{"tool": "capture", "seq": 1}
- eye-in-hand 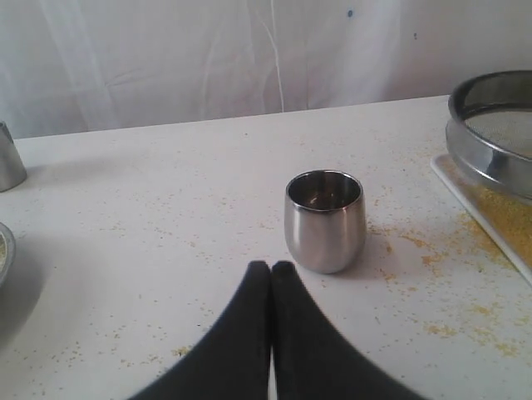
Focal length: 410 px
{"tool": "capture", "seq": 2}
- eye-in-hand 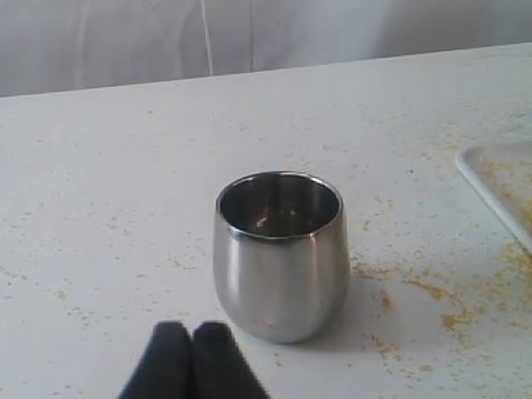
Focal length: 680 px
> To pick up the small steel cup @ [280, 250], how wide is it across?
70 millimeters
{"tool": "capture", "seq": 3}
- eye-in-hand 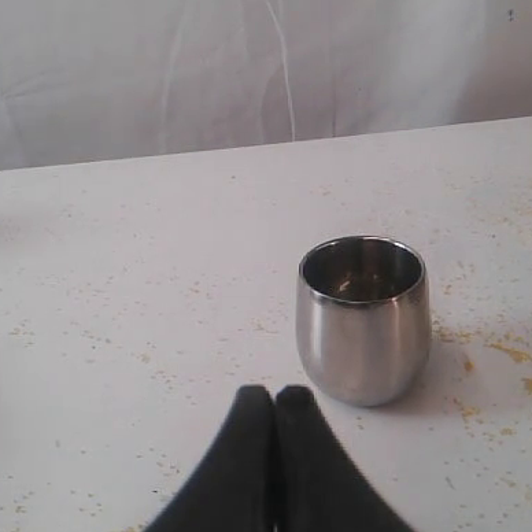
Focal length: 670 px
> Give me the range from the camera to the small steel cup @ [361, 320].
334 millimeters
